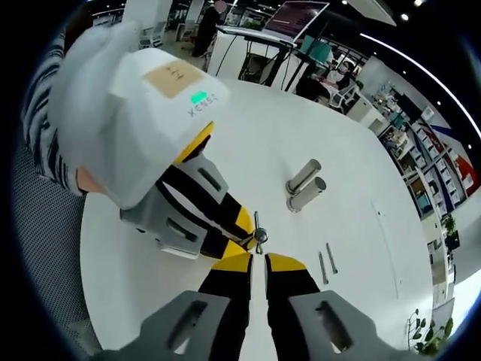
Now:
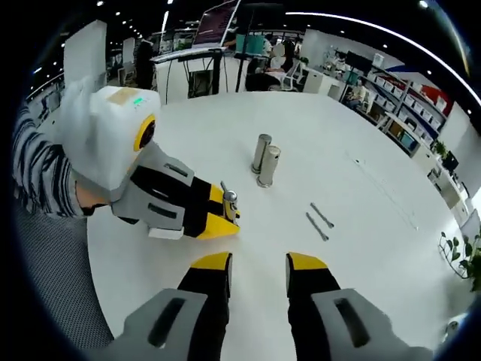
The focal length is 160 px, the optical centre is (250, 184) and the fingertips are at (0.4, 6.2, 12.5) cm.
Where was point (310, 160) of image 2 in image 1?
[341, 198]
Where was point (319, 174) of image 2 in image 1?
[344, 216]
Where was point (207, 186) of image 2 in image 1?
[237, 208]
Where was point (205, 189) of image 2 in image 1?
[234, 210]
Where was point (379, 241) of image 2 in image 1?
[364, 298]
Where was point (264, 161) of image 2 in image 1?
[304, 187]
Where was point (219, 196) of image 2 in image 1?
[247, 223]
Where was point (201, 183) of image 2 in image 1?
[231, 203]
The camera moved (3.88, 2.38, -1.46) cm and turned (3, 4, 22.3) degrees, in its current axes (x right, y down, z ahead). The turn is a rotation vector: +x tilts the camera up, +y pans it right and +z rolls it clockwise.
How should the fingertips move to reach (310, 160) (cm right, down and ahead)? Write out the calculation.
In image 1: (341, 198)
Lens distortion: too large to triangulate
Depth by eye ≈ 30.9 cm
Right of the camera ≈ 12.4 cm
Down from the camera ≈ -4.8 cm
Offset = (right, down, depth) - fingertips = (12.4, -4.8, 30.9) - (0.4, 6.2, 12.5) = (12.0, -11.0, 18.4) cm
Would the fingertips close on that exact spot? no
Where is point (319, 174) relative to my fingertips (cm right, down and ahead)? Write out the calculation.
In image 1: (344, 216)
Lens distortion: too large to triangulate
Depth by eye ≈ 28.3 cm
Right of the camera ≈ 13.2 cm
Down from the camera ≈ -1.8 cm
Offset = (right, down, depth) - fingertips = (13.2, -1.8, 28.3) - (0.4, 6.2, 12.5) = (12.8, -8.0, 15.8) cm
Would the fingertips close on that exact spot? no
